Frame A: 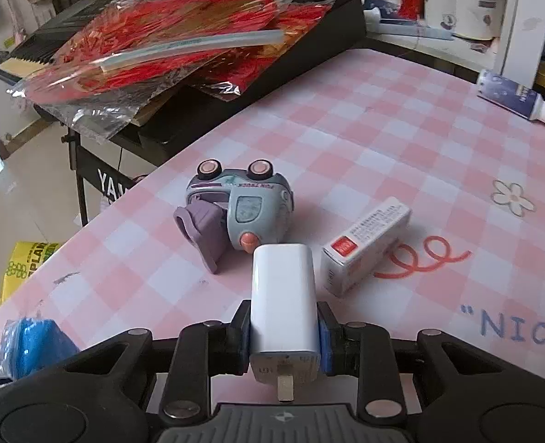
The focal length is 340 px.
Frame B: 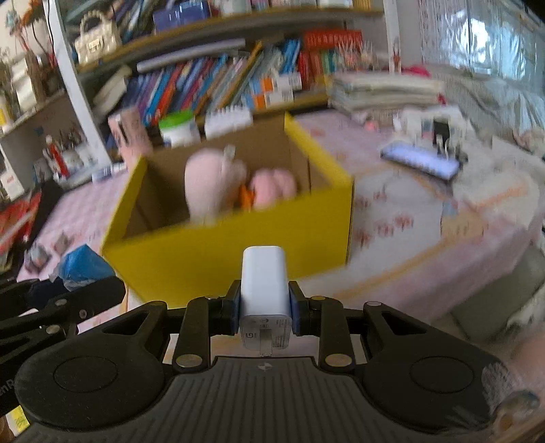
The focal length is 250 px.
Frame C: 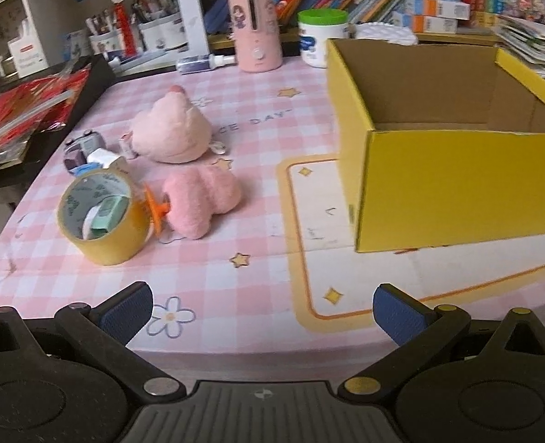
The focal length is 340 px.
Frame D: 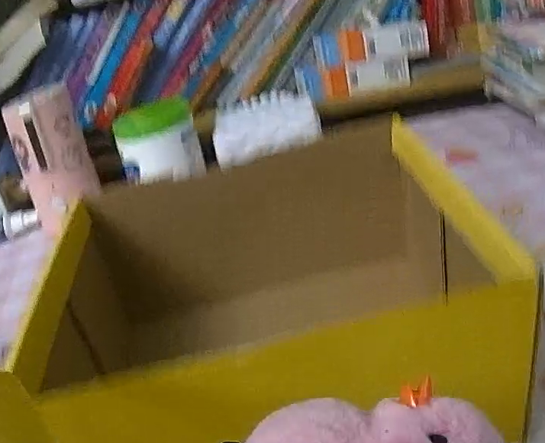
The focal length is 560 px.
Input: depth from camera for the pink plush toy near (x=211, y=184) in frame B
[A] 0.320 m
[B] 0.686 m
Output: A
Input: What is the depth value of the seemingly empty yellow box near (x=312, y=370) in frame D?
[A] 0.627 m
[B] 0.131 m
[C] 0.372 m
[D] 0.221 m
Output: D
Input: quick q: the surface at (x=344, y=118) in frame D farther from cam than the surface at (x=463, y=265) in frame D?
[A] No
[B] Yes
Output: B
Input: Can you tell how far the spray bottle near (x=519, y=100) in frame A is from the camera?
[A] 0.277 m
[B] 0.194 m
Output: A
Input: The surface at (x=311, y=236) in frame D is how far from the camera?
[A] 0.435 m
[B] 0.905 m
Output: A
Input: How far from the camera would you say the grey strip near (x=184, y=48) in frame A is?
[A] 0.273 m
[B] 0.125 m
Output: A
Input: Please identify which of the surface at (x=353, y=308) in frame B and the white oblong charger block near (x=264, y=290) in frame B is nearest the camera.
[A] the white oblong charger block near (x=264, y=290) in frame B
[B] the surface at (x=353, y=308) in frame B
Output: A
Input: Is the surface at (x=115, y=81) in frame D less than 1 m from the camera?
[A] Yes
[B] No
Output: A
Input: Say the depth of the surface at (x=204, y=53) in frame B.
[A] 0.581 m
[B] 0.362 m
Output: A
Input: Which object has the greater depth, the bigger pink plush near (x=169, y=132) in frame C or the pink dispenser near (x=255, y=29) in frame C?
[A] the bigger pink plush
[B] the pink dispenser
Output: B
